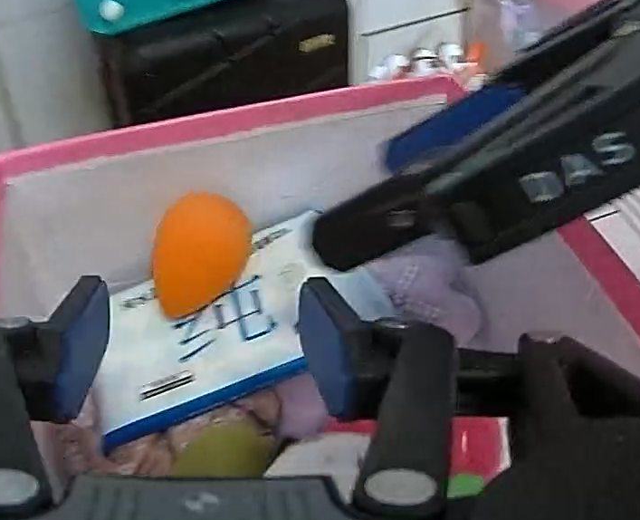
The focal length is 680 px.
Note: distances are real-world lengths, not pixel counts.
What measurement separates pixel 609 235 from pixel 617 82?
0.968 feet

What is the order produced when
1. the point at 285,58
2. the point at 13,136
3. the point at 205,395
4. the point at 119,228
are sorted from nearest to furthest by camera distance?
the point at 205,395
the point at 119,228
the point at 285,58
the point at 13,136

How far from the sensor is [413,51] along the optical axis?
1309 mm

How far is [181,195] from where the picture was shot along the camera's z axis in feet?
0.947

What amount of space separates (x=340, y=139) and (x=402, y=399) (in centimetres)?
21.7

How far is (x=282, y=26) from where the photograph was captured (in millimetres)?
872

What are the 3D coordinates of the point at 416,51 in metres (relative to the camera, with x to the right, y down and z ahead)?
(0.204, -0.412, 1.312)

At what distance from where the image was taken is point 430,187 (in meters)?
0.146

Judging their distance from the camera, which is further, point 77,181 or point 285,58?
point 285,58

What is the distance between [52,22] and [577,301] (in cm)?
93.2

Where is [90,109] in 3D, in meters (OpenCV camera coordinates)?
(-0.382, -0.248, 1.061)

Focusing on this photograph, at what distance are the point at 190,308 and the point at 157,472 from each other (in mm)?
71

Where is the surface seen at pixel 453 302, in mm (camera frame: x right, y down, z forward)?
(62, 20, 307)

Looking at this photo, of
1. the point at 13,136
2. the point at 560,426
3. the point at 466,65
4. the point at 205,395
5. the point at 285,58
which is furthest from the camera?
the point at 466,65

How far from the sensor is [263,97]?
36.42 inches

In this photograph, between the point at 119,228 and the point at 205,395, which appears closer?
the point at 205,395

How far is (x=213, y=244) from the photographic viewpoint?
0.278 m

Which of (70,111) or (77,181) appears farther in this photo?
(70,111)

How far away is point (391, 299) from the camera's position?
0.963 ft

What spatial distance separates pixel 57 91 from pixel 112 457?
0.911m

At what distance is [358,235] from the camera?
0.601 feet

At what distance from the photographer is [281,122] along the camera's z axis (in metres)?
0.281

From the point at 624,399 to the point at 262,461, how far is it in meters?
0.149
